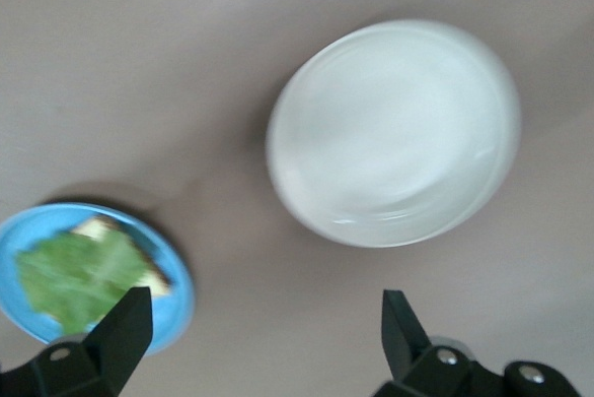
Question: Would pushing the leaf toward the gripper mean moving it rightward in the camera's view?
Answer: Yes

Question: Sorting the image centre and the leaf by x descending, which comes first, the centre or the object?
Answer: The centre

